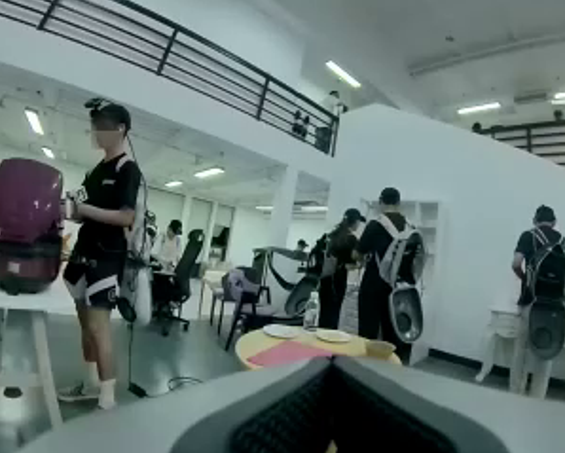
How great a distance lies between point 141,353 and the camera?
7.643 feet

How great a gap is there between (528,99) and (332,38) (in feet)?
14.61

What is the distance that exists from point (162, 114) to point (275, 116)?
170.6cm

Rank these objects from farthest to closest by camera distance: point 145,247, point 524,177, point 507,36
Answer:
point 507,36, point 524,177, point 145,247

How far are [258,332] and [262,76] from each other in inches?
159.12

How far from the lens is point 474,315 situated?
266.3cm

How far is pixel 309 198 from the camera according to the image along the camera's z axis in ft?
17.83

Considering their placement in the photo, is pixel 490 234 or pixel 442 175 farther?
pixel 442 175

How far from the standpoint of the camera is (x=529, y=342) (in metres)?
1.64

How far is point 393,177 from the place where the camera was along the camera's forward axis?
369.8 centimetres

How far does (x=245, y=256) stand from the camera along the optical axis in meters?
5.98

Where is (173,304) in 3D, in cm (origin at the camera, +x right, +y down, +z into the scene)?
(-133.9, 94.2, 340.1)

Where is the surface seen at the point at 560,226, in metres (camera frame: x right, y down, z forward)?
(2.819, 0.022, 2.103)

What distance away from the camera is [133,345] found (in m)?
2.45

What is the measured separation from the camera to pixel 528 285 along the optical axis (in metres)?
1.78

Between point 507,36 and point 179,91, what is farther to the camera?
point 507,36

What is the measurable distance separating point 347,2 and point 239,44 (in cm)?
209.0

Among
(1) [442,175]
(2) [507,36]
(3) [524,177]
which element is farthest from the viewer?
(2) [507,36]

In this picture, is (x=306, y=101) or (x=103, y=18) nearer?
(x=103, y=18)

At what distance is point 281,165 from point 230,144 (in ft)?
2.91

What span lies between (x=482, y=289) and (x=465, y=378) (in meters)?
0.99

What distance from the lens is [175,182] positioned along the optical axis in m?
5.85

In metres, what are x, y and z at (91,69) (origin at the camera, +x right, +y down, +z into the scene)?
(-2.124, -1.664, 2.646)
